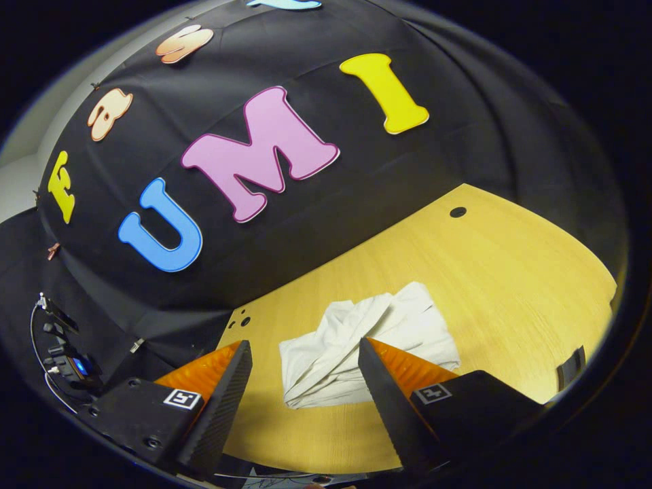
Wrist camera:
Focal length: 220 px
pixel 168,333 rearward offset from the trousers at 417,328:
39.4 centimetres
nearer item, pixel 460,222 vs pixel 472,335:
Pixel 472,335
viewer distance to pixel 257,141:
48.1 centimetres
